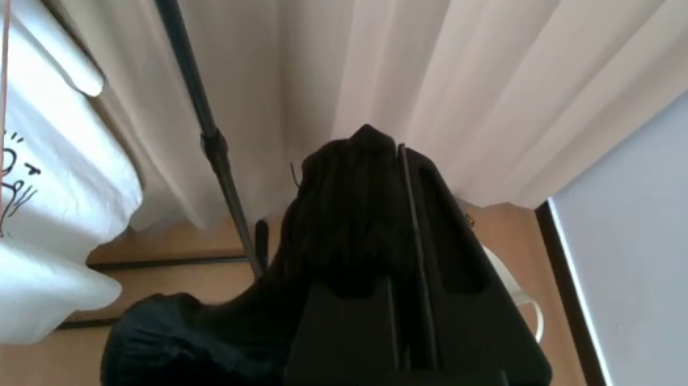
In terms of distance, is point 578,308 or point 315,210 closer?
point 315,210

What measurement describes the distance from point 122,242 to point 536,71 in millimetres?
1232

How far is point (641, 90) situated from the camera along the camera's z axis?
0.910 m

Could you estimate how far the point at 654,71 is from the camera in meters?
0.857

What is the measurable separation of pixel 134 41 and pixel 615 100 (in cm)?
100.3

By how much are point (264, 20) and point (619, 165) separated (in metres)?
0.983

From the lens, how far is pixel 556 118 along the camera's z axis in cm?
99.2

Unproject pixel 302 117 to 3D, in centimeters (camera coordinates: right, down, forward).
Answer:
(-8.8, -16.6, 93.6)

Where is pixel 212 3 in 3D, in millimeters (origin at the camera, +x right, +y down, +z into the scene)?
(-187, -273, 613)

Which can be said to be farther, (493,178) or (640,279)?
(493,178)

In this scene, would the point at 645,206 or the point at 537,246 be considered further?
the point at 537,246

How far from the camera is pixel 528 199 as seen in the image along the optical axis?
4.792 feet

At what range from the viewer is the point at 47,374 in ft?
3.827

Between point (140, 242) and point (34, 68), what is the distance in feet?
2.628

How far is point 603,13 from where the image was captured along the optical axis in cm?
68.7

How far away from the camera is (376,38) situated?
723 mm

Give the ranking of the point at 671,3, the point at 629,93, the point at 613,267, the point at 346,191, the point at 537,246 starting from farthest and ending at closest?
the point at 537,246
the point at 613,267
the point at 629,93
the point at 671,3
the point at 346,191

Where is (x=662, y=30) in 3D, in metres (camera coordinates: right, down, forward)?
(0.579, -0.295, 0.741)

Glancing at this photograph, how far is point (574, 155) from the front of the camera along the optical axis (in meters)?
1.170

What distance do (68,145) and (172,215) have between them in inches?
23.61

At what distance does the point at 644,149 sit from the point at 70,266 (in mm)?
1297

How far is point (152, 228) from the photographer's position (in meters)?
1.361

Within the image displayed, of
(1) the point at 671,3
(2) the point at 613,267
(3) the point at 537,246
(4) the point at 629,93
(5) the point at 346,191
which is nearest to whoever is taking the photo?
(5) the point at 346,191
